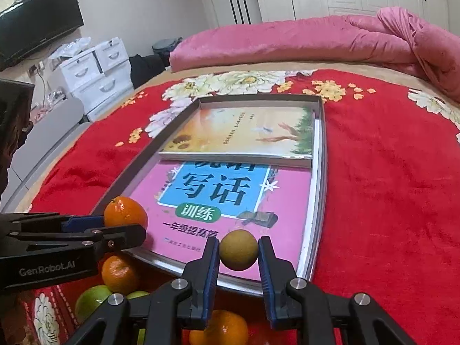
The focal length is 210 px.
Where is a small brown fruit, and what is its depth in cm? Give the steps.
Location: (239, 245)
Edge pixels: (238, 229), (238, 270)
Span in the image = 270 - 229 = 41 px
Physical span ≈ 2.3 cm
Distance from the camera = focal length × physical span / span in the image = 210 × 2.3 / 41 = 11.8 cm
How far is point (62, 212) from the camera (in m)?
0.257
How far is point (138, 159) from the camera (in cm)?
26.1
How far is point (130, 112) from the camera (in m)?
0.464
